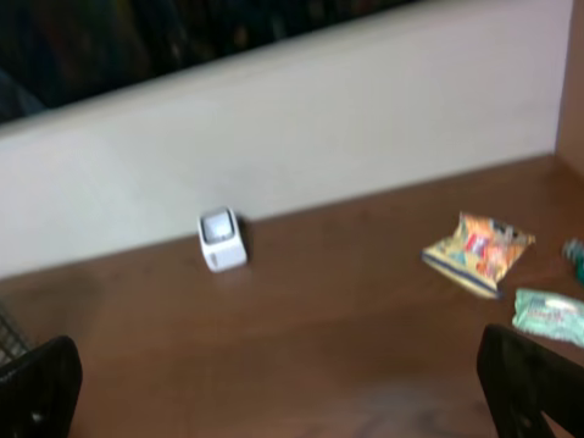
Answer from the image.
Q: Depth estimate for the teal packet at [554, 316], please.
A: About 56.8 centimeters.
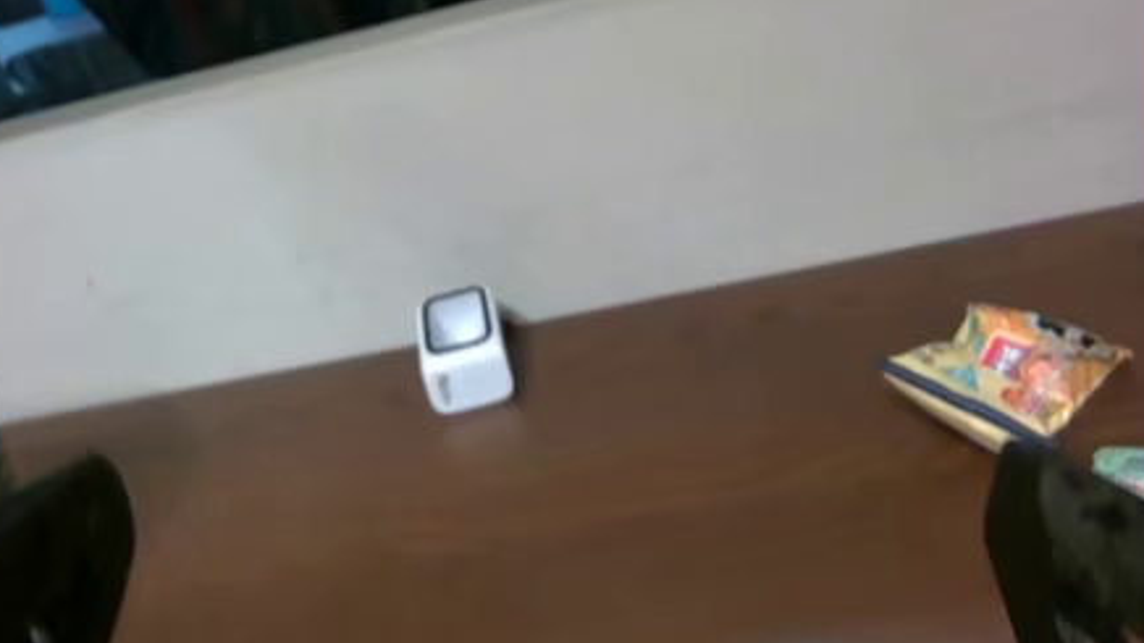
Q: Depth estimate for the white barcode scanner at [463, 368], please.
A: About 87.9 centimeters.
